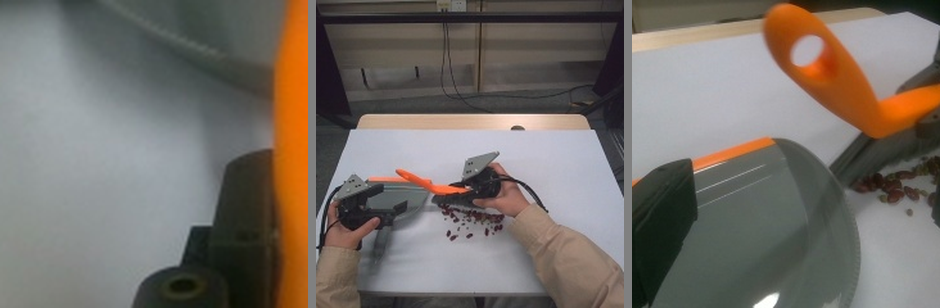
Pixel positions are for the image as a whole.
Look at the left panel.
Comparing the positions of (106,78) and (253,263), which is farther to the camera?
(106,78)

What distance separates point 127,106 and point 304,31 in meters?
0.114

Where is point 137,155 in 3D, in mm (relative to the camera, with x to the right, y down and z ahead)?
(-5, 0, 188)

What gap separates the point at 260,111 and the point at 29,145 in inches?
3.06

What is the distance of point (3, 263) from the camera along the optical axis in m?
0.171

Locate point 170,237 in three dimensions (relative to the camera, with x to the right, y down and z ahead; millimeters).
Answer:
(6, 25, 168)

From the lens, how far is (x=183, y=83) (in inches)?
8.09

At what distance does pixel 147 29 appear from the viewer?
177mm

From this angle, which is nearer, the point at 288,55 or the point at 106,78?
the point at 288,55

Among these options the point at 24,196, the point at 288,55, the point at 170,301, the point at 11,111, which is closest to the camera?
the point at 170,301

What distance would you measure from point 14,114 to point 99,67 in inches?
1.33

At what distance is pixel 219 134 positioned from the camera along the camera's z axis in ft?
0.622

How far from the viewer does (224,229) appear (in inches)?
3.01

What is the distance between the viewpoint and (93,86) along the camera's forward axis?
0.210 meters

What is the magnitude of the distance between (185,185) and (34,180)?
4.7 centimetres

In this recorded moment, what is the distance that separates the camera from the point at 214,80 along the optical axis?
8.07 inches

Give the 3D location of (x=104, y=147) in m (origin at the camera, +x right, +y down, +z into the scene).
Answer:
(-0.015, -0.002, 0.192)

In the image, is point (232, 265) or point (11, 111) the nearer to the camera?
point (232, 265)

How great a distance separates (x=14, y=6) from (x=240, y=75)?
10.5 cm

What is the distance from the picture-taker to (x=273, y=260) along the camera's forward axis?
73 millimetres

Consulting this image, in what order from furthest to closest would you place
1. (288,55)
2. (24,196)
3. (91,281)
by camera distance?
1. (24,196)
2. (91,281)
3. (288,55)

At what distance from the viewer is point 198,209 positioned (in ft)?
0.567
